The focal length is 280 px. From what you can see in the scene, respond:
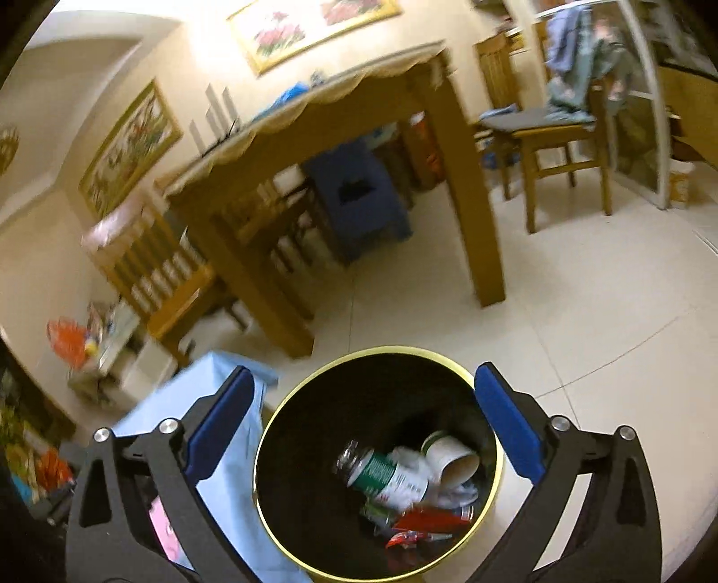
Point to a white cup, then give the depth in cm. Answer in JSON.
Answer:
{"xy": [451, 458], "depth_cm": 28.3}

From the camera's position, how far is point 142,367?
3.654 feet

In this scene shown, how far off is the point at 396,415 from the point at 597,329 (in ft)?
2.158

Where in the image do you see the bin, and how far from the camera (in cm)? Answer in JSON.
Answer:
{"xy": [265, 449], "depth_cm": 24.5}

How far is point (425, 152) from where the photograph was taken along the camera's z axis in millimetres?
1685

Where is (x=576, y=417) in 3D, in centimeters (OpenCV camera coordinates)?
(49.3, 29.7, 43.9)

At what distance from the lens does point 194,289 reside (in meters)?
0.861

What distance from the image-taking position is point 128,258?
0.877 meters

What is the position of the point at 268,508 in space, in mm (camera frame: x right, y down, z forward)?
(-92, 214, 193)

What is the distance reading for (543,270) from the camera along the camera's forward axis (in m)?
0.821

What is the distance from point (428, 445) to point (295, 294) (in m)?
0.878

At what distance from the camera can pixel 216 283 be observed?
84.7cm

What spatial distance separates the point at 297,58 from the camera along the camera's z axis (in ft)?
4.858

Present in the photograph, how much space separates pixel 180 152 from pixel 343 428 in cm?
264.5

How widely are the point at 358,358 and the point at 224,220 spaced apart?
683 millimetres

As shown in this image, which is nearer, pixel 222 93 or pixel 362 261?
pixel 362 261

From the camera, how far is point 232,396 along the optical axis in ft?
0.288

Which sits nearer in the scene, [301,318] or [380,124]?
[380,124]

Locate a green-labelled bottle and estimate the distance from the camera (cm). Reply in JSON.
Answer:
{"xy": [386, 473], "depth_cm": 28.2}

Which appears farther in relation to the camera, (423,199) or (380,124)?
(423,199)
